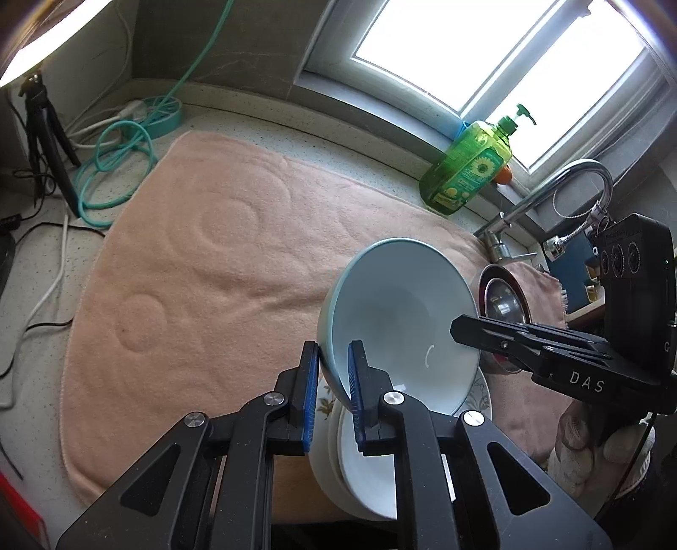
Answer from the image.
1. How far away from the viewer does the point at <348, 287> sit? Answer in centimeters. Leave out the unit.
14.8
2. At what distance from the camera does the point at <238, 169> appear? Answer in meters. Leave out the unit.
0.290
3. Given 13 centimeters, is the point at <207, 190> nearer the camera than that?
nope
